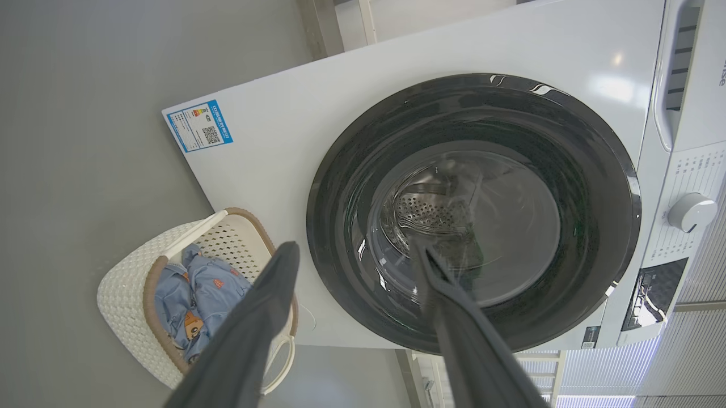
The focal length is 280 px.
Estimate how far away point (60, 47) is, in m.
0.32
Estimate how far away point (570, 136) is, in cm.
31.2
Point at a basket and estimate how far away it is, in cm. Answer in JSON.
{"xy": [230, 237], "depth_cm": 47.3}
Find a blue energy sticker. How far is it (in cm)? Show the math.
Position in the image: (197, 120)
Endpoints: (193, 106), (205, 147)
Size in the image = √((205 - 193)² + (147 - 106)²) = 43 px
Real size ≈ 6.2 cm
Depth = focal length × real size / size in the image = 280 × 6.2 / 43 = 40.4 cm
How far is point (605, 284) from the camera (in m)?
0.38
